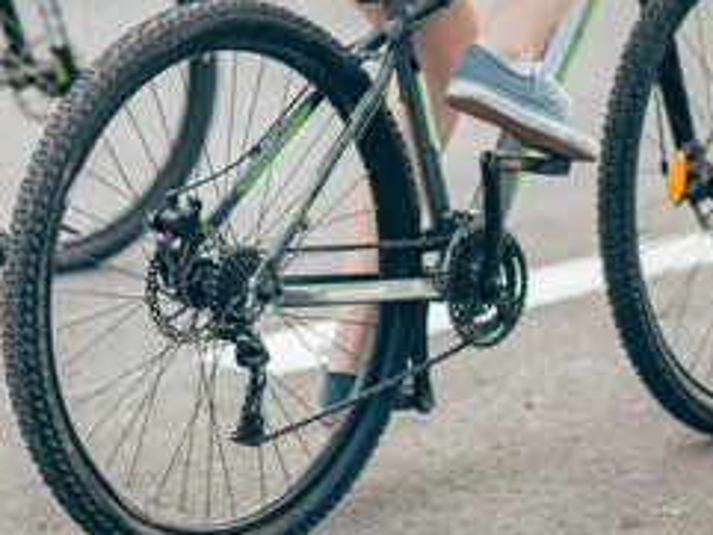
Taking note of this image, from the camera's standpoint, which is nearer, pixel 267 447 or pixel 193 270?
pixel 193 270

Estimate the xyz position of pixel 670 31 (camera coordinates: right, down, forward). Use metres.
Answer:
(0.57, -0.43, 4.61)

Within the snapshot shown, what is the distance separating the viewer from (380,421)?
14.8ft

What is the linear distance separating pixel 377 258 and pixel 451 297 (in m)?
0.14

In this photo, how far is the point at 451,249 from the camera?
4429 mm

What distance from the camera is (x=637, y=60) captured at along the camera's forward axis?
4535mm

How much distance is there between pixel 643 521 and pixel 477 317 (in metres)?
0.47

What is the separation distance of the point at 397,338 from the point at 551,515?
44 centimetres

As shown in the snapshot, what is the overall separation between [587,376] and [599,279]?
0.67 m

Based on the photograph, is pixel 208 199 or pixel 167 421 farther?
pixel 167 421

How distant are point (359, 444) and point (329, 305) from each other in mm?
308

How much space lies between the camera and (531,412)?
512cm

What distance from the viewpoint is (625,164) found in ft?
14.7

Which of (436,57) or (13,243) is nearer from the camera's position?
(13,243)

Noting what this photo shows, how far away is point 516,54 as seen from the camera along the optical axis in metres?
4.31

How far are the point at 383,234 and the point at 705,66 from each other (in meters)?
0.89

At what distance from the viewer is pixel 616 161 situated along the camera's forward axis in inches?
176

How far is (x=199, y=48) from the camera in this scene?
402 cm

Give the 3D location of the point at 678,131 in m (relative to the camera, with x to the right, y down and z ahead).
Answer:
(0.61, -0.26, 4.83)

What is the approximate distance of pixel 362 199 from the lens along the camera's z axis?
14.4 feet

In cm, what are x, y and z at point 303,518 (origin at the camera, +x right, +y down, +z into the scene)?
(-9, 43, 439)
